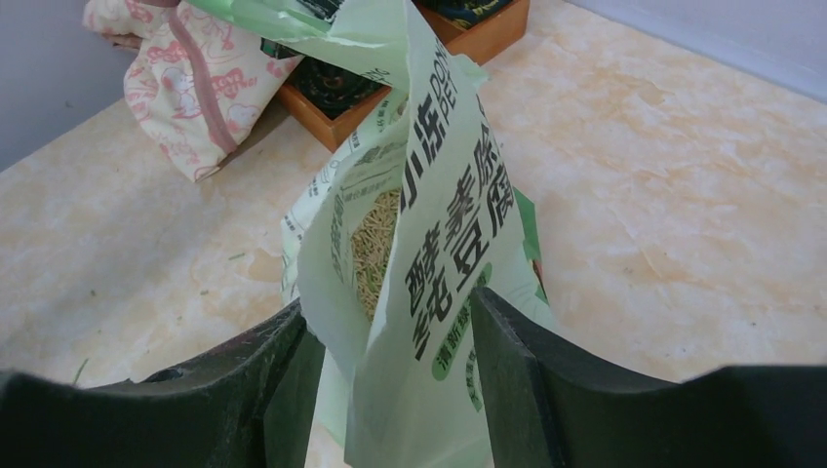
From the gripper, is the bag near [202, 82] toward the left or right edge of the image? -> left
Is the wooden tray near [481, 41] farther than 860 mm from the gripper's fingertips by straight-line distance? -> no
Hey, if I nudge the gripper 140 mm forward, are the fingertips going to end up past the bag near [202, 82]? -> no
